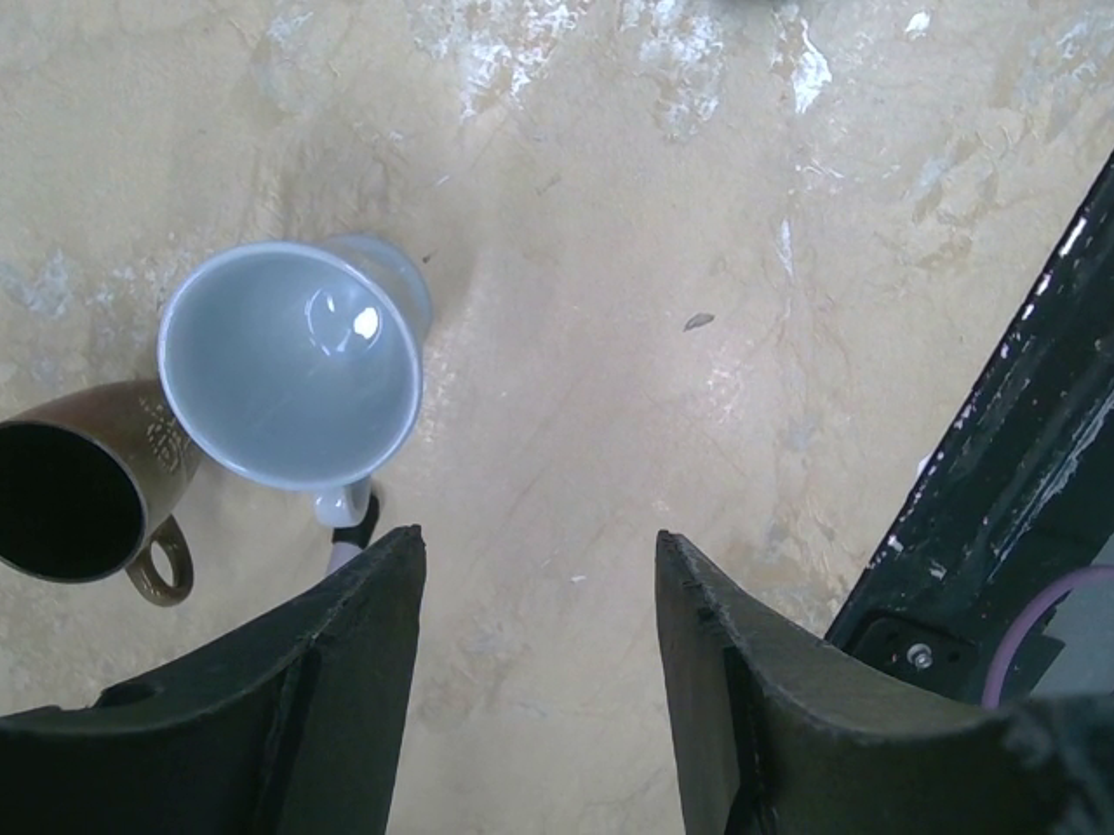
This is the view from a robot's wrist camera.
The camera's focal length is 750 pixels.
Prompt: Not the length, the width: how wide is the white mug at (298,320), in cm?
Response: ~8.4 centimeters.

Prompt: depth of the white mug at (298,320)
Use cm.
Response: ~31.0 centimeters.

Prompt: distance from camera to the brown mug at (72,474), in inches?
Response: ~12.4 inches.

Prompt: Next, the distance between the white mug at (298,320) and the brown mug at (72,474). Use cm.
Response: ~11.7 centimeters.

